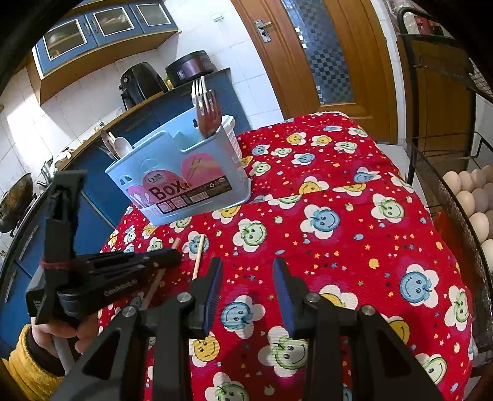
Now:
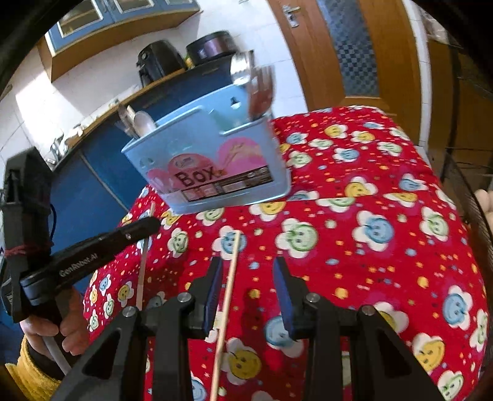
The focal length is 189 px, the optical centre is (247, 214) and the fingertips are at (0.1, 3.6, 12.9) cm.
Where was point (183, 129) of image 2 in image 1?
[152, 150]
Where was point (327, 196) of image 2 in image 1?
[280, 197]
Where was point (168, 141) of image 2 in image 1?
[141, 161]
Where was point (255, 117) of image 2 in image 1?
[208, 135]
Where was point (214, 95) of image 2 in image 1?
[178, 118]
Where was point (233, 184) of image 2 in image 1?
[198, 195]
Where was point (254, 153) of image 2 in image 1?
[212, 166]
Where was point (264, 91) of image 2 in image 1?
[210, 112]
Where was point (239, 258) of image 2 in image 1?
[202, 257]
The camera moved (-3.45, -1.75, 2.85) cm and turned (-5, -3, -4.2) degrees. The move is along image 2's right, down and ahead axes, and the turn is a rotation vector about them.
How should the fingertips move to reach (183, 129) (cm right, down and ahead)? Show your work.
Match in image 1: (152, 150)
Lens distortion: too large to triangulate
Depth ≈ 17.0 cm
Right of the camera ≈ -6.5 cm
Down from the camera ≈ -8.6 cm
Offset = (right, down, depth) - fingertips = (-6.5, -8.6, 17.0) - (0.1, 3.6, 12.9) = (-6.6, -12.2, 4.1) cm
Is that point where the fingertips would close? no
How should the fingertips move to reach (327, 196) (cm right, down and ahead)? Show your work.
Match in image 1: (280, 197)
Lens distortion: too large to triangulate
Depth ≈ 20.1 cm
Right of the camera ≈ 9.2 cm
Down from the camera ≈ -2.0 cm
Offset = (right, down, depth) - fingertips = (9.2, -2.0, 20.1) - (0.1, 3.6, 12.9) = (9.1, -5.6, 7.2) cm
Is that point where the fingertips would close? no
